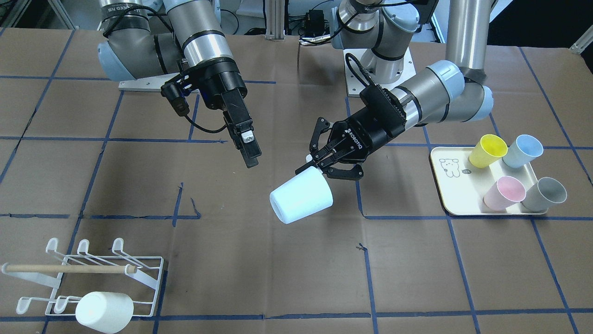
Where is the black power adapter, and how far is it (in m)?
(316, 24), 2.218 m
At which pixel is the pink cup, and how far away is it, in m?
(508, 191), 0.880 m
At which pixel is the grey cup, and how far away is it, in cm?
(546, 193), 88.2 cm
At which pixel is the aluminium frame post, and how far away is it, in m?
(275, 9), 1.093 m
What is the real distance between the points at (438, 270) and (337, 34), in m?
0.69
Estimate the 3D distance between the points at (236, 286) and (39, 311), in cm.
43.1
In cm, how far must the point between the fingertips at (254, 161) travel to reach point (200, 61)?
18.1
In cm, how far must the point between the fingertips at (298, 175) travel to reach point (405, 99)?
21.5
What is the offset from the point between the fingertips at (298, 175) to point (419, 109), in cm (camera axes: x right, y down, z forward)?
20.5, -11.1, -0.1
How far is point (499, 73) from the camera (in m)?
1.17
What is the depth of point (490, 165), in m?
0.96
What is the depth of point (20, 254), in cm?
77.2
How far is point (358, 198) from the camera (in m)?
0.89
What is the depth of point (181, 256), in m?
0.79
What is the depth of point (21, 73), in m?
1.05
